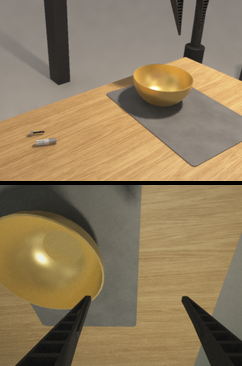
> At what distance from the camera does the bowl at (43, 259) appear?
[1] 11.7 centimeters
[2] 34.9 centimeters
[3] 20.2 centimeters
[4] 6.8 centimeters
[2] 34.9 centimeters
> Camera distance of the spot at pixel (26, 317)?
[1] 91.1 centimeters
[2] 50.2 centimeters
[2] 50.2 centimeters
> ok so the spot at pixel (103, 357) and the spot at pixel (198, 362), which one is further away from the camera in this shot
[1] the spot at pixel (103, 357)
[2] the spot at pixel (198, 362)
[2] the spot at pixel (198, 362)
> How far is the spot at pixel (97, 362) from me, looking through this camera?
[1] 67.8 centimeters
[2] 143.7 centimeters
[1] 67.8 centimeters
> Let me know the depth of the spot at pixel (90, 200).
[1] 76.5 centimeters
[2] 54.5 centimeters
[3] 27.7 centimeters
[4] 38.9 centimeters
[3] 27.7 centimeters
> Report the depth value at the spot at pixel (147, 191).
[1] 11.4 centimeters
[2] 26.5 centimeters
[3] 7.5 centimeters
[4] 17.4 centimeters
[2] 26.5 centimeters
